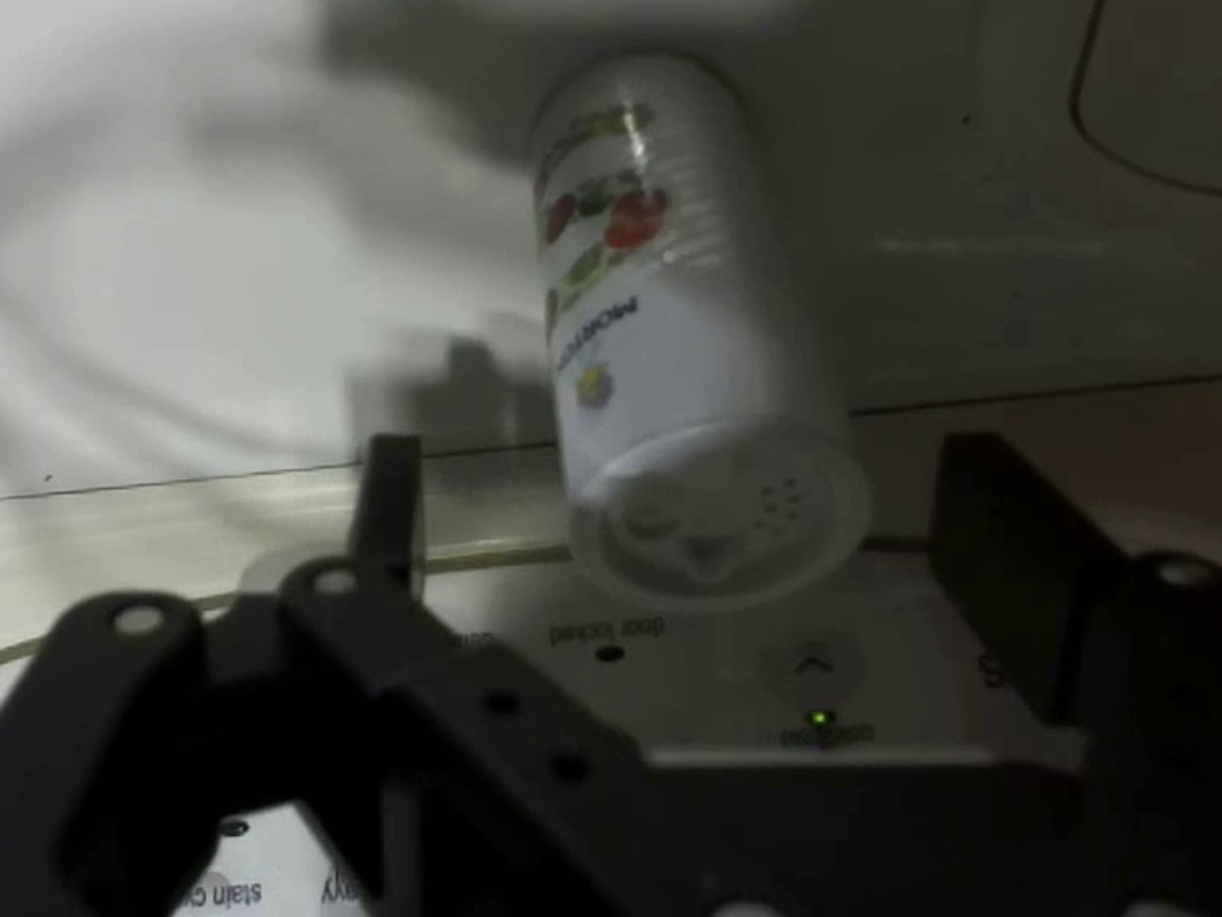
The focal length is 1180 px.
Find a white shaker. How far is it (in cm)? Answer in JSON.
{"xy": [669, 320], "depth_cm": 16.2}
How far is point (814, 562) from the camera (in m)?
0.16
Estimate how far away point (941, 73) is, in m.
0.21
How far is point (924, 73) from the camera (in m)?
0.21
